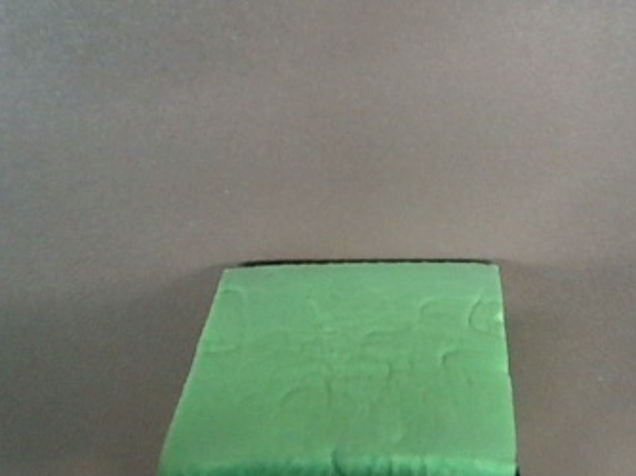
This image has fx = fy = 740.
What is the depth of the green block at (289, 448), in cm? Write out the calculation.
Physical size ≈ 5.3 cm
Opposite edges: (164, 448), (515, 448)
Apparent size = 515 - 164 = 351 px
Distance from the camera = focal length · physical size / apparent size = 740 · 5.3 / 351 = 11.2 cm
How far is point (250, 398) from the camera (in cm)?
12.1
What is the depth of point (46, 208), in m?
0.163
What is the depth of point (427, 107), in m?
0.154
